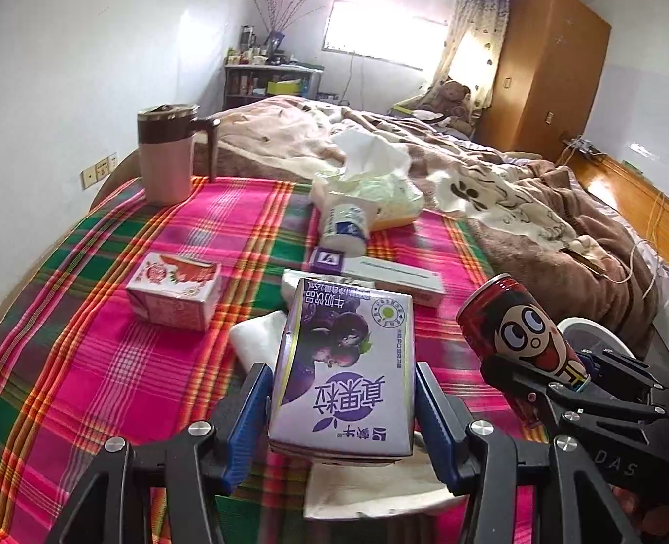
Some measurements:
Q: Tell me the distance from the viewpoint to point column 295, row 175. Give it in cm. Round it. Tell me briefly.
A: Point column 295, row 175 appears at a camera distance of 63 cm.
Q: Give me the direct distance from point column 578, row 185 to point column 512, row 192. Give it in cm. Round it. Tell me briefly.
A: The real-world distance between point column 578, row 185 and point column 512, row 192 is approximately 105 cm.
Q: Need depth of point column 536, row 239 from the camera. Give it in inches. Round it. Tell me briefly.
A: Seen from the camera, point column 536, row 239 lies at a depth of 27 in.
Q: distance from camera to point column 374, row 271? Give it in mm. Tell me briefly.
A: Seen from the camera, point column 374, row 271 lies at a depth of 291 mm.
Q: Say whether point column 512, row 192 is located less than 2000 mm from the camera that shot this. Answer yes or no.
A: Yes.
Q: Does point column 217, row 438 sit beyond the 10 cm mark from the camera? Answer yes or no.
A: No.
